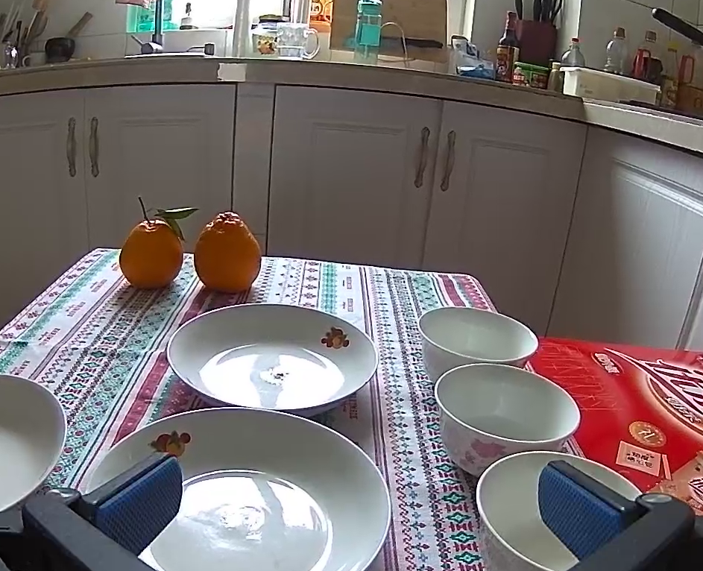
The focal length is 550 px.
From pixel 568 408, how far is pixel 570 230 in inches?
42.16

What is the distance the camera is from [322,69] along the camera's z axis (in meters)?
1.151

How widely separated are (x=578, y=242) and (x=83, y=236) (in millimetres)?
1231

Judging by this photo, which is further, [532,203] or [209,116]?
[532,203]

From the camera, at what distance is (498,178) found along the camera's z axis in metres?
1.295

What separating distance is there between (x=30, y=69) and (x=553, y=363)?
125.6 cm

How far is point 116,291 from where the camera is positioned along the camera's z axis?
634 mm

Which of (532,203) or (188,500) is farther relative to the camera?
(532,203)

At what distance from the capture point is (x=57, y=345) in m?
0.494

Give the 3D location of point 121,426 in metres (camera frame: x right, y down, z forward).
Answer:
(-0.178, 0.106, 0.394)

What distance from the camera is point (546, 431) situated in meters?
0.393

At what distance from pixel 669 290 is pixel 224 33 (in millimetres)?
1411

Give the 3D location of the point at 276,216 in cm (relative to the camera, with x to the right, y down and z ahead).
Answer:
(-17.7, -16.4, 129.9)

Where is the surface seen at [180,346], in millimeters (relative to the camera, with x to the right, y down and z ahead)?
(-150, 52, 470)

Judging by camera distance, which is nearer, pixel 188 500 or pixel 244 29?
pixel 188 500

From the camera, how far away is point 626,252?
107.1 centimetres

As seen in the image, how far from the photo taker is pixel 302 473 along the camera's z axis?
35.3cm

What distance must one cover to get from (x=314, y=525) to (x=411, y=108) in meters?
1.074

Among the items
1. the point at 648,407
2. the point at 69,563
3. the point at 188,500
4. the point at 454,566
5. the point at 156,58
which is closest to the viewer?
the point at 69,563

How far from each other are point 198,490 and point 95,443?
9.9 centimetres

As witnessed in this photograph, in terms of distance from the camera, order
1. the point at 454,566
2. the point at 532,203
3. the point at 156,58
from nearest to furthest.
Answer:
1. the point at 454,566
2. the point at 156,58
3. the point at 532,203

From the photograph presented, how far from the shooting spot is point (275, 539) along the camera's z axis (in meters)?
0.301

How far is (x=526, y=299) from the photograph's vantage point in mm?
1420
